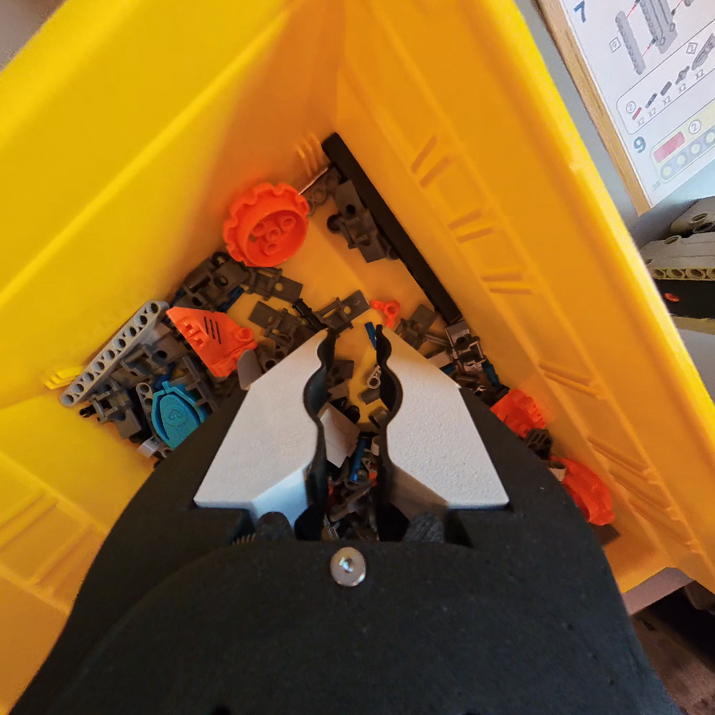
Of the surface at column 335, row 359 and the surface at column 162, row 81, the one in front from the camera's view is the surface at column 162, row 81.
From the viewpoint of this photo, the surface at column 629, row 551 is 169 millimetres away.
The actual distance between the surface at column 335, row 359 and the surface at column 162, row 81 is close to 126 millimetres.
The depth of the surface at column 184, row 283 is 146 millimetres.
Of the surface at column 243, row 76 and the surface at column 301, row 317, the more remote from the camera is the surface at column 301, row 317.
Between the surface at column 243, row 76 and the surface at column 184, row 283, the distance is 97 millimetres.
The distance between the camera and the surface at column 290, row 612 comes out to 45 millimetres.
